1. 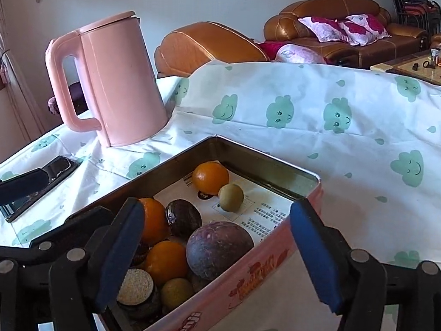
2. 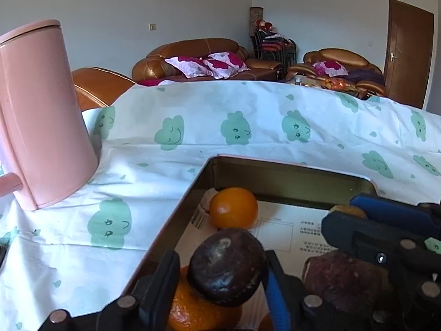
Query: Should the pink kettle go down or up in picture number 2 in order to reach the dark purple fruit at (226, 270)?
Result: Down
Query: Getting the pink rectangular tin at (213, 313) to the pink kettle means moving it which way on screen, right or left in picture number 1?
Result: Left
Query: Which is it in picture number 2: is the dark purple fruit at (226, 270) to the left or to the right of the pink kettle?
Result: Right
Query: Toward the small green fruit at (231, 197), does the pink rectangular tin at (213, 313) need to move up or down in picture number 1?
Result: Up
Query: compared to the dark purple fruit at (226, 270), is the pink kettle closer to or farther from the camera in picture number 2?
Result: Farther
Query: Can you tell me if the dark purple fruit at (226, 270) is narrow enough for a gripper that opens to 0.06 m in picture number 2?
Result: Yep
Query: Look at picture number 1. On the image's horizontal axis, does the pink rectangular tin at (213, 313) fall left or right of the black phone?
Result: Right
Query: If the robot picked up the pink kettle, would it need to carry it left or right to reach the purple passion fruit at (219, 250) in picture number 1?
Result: Right
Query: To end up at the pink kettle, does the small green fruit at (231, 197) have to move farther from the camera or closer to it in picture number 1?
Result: Farther
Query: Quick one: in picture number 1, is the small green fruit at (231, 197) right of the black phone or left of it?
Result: Right
